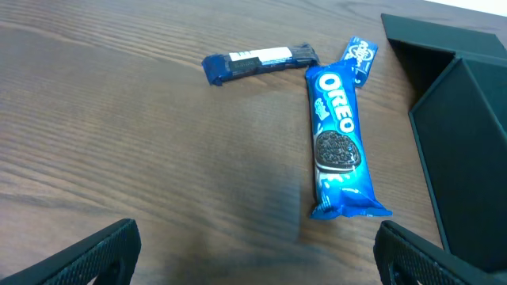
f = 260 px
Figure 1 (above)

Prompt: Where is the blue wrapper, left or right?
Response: right

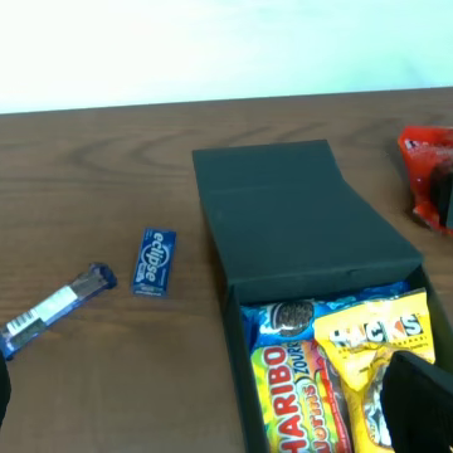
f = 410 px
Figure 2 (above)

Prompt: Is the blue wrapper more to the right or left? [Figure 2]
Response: left

